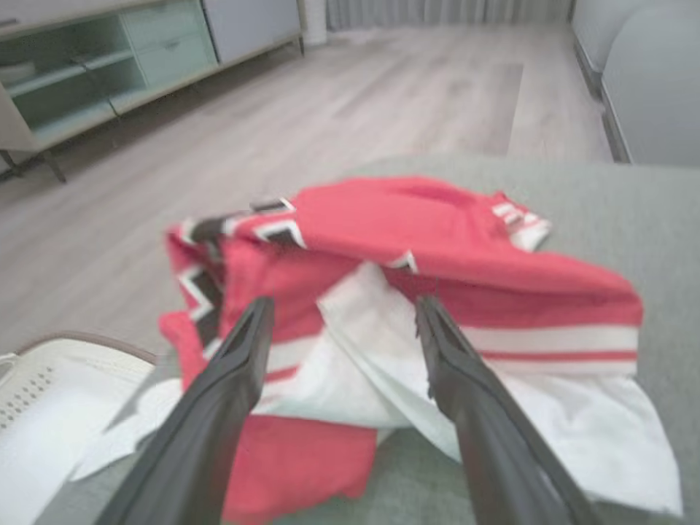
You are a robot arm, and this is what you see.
What depth would a depth sensor at the camera report for the white perforated basket at column 1, row 430? Measure in cm. A rough figure will do. Write numbers in words.
Answer: forty-five centimetres
What depth would a depth sensor at the camera report for the garment at column 431, row 249? Measure in cm. A rough figure will do. Write numbers in words.
Answer: thirteen centimetres
What depth would a depth sensor at the camera report for pixel column 352, row 303? Measure in cm. A rough figure will do. Write numbers in words.
Answer: fourteen centimetres
